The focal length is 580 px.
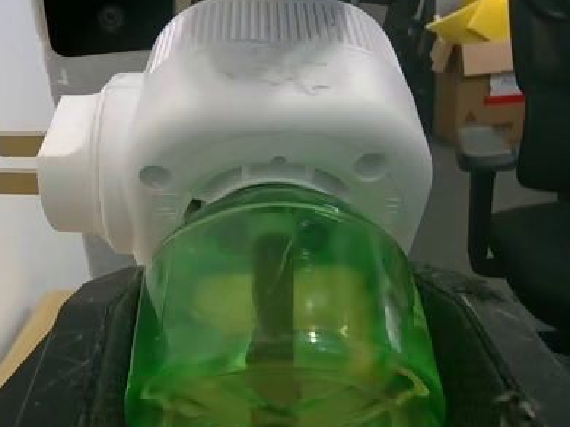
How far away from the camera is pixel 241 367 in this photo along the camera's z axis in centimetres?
6.7

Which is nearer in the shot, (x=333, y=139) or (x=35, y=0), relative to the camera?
(x=333, y=139)

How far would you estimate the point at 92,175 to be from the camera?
0.336 ft

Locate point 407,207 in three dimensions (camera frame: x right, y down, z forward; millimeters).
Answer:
(20, -1, 101)

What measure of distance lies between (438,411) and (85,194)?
70 mm

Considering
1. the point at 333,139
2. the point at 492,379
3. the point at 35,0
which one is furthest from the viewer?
the point at 35,0

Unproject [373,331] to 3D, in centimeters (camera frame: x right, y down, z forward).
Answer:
(1.1, 1.4, 7.2)

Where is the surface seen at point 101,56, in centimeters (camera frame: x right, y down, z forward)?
(-5.9, -5.0, 18.0)

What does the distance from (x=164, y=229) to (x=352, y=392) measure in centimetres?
4.4

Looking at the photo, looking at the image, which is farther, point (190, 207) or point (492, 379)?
point (190, 207)

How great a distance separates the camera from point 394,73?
103 millimetres

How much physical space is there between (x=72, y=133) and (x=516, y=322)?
0.262 feet

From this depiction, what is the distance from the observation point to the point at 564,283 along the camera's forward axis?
91.6 centimetres

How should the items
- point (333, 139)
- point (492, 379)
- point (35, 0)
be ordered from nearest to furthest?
point (492, 379) → point (333, 139) → point (35, 0)

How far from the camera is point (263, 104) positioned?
0.09m

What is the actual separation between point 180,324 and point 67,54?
133 mm

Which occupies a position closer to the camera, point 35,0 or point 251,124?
point 251,124

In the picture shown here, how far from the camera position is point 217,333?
2.75 inches

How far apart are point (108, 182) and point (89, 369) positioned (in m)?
0.05

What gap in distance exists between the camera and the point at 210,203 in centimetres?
8.7

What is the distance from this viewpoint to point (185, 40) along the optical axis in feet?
0.33

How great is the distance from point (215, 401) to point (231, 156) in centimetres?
3.8

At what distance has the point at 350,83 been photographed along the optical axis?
0.09 meters
